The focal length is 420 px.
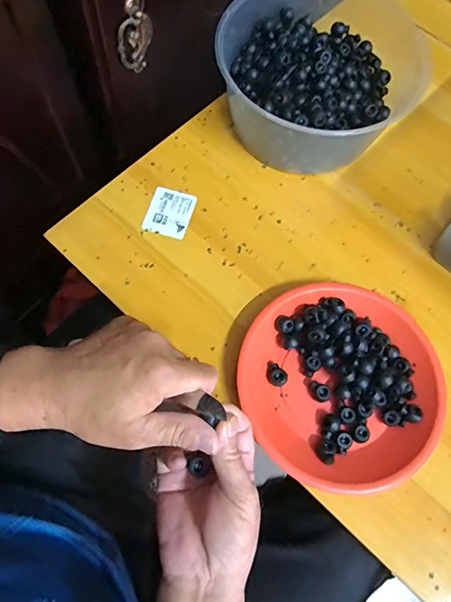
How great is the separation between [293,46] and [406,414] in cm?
43.0

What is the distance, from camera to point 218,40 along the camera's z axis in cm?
44.8

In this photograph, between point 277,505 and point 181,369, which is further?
point 277,505

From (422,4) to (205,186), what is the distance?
44.4cm

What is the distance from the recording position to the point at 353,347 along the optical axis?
414mm

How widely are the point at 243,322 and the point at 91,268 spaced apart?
0.569 feet

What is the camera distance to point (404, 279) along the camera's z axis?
472 mm

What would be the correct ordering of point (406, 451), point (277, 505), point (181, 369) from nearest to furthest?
point (181, 369)
point (406, 451)
point (277, 505)

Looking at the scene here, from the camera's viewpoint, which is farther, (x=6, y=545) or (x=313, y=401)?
(x=313, y=401)

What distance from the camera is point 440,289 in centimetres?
47.0

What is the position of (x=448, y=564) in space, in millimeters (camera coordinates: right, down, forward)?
(199, 235, 380)

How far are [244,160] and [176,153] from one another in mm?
84

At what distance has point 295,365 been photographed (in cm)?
43.0

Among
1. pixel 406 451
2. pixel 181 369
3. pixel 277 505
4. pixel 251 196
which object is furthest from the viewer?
pixel 251 196

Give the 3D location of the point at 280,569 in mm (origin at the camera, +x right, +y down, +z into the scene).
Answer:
(52, 252, 396)

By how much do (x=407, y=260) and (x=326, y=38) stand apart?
285 millimetres

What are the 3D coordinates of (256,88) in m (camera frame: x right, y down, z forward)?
(0.035, -0.247, 0.489)

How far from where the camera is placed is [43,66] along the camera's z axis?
494 mm

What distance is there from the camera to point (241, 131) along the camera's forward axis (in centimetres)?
50.4

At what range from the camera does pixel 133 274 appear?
45.7 cm

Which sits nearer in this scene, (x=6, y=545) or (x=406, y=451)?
(x=6, y=545)

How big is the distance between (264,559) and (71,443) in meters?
0.230

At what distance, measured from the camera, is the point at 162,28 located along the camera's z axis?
0.512 metres
